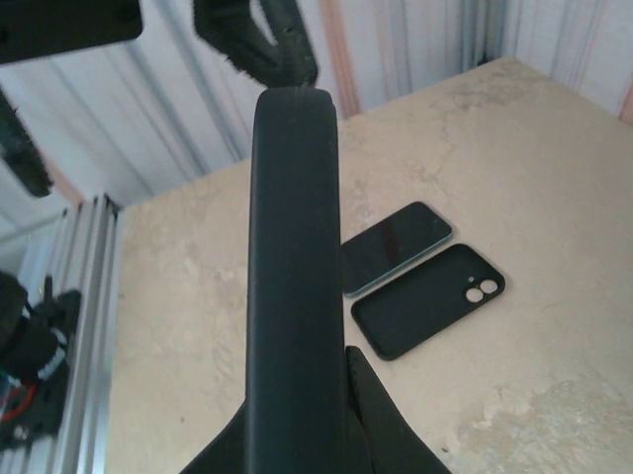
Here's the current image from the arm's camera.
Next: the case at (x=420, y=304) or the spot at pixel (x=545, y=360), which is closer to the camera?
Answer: spot at pixel (x=545, y=360)
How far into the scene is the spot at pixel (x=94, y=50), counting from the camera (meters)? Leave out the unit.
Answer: 0.548
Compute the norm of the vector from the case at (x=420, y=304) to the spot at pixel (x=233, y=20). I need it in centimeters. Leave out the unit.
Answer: 33.1
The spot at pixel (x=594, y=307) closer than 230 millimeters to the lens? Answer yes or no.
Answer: No
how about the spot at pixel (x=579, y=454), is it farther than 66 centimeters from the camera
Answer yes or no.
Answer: No
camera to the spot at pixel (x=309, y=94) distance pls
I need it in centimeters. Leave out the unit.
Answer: 7.2
